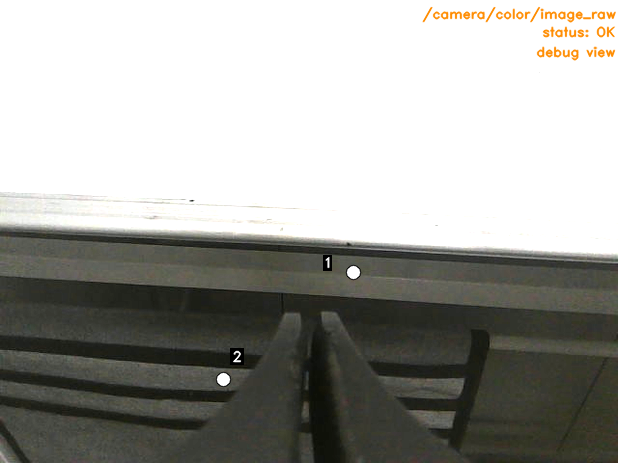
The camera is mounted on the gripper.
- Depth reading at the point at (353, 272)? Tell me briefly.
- The depth is 0.252 metres.
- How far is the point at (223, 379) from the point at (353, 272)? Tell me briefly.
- My estimate is 0.174 metres.
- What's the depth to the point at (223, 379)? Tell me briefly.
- 0.366 metres, roughly.
